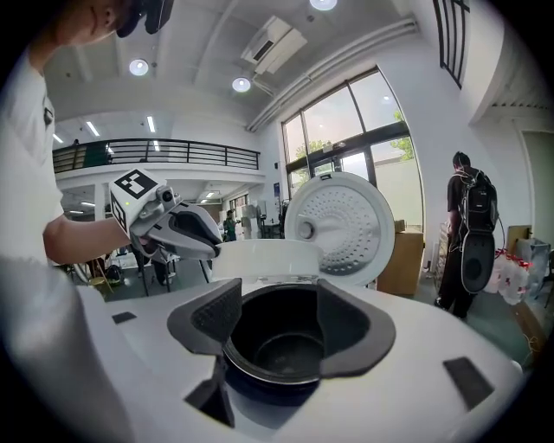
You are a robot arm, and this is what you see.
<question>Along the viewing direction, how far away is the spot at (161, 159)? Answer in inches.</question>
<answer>119.0 in</answer>
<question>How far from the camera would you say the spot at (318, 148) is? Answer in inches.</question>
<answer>131.0 in</answer>
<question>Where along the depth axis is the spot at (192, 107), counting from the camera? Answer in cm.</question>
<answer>336.0 cm</answer>
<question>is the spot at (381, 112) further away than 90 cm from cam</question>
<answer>yes</answer>
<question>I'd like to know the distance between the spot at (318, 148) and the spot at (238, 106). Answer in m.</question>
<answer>3.875 m</answer>
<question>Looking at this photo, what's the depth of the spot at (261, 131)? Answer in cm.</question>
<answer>473.4 cm</answer>
